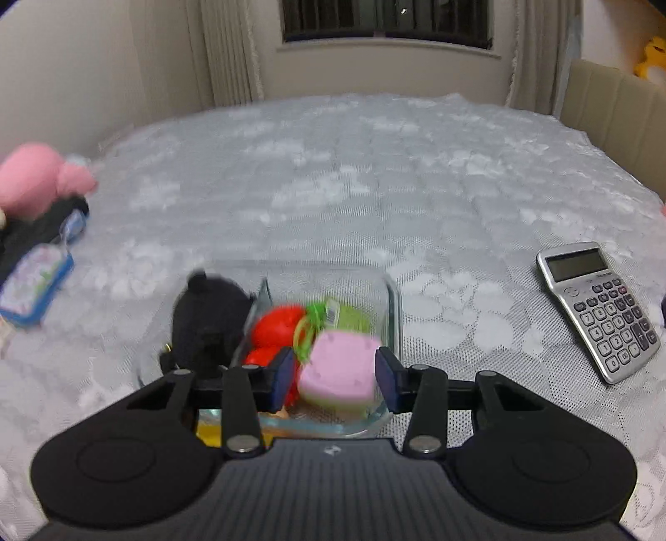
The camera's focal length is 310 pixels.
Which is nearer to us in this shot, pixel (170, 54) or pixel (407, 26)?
Pixel (170, 54), it seems.
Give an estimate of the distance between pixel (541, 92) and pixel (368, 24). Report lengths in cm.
That's roughly 120 centimeters.
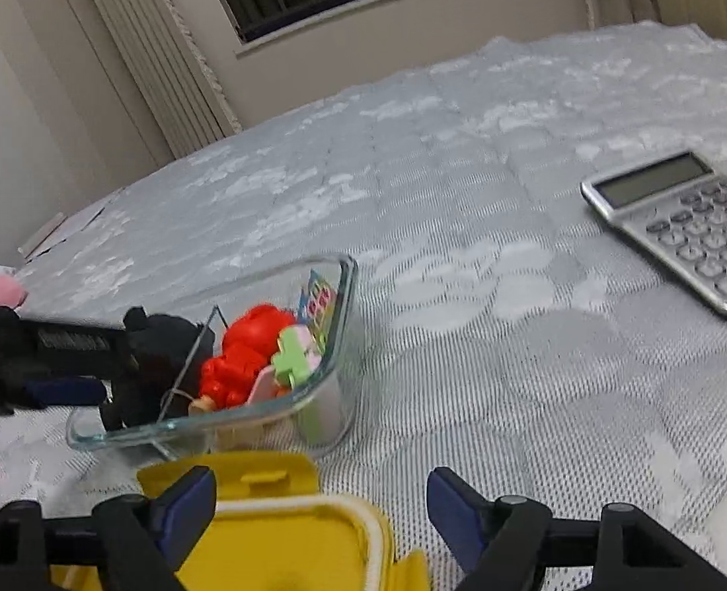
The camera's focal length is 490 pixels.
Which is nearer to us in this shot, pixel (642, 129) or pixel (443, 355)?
Pixel (443, 355), it seems.
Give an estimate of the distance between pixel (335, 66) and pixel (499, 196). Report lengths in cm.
That's roughly 180 centimeters.
